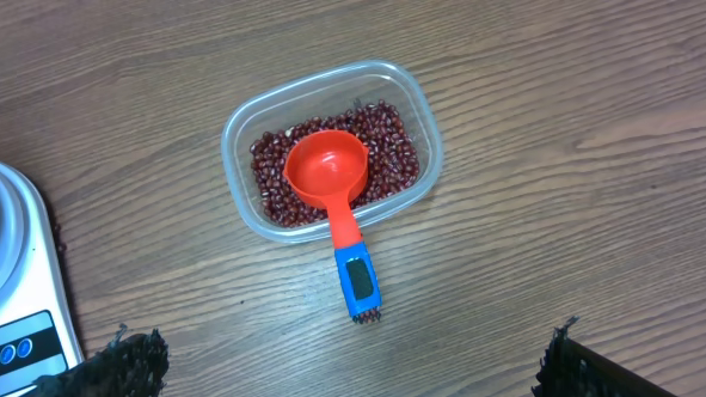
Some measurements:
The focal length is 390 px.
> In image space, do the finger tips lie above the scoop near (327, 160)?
No.
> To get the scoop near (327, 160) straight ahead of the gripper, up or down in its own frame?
In the gripper's own frame, the vertical direction toward the scoop near (327, 160) is down.
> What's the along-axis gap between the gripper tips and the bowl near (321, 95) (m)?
The forward distance from the fingertips along the approach axis to the bowl near (321, 95) is 0.248 metres.
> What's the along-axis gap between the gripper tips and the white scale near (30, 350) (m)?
The forward distance from the fingertips along the approach axis to the white scale near (30, 350) is 0.169 metres.
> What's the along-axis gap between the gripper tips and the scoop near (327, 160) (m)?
The forward distance from the fingertips along the approach axis to the scoop near (327, 160) is 0.240 metres.
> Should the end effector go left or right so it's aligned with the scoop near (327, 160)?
To grasp the scoop near (327, 160), the jaws have to slide left.
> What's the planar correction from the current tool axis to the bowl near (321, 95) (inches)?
In the gripper frame, pointing the fingers straight at the bowl near (321, 95) calls for a shift of 1.2 inches to the left and 1.1 inches up.
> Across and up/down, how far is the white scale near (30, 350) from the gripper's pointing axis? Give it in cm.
To line the gripper up with the white scale near (30, 350) in its own frame, it should move 27.3 centimetres to the left and 16.5 centimetres down.
